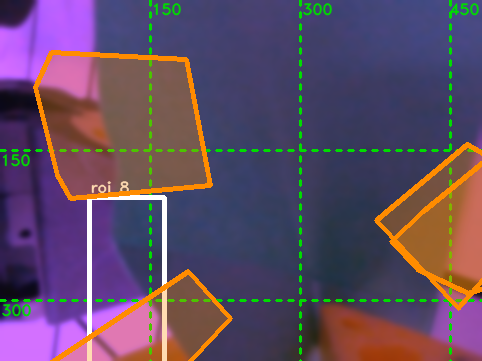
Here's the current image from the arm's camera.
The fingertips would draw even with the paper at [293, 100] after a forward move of 0.03 m.
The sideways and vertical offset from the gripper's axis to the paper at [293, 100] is 0.00 m right and 0.05 m up.
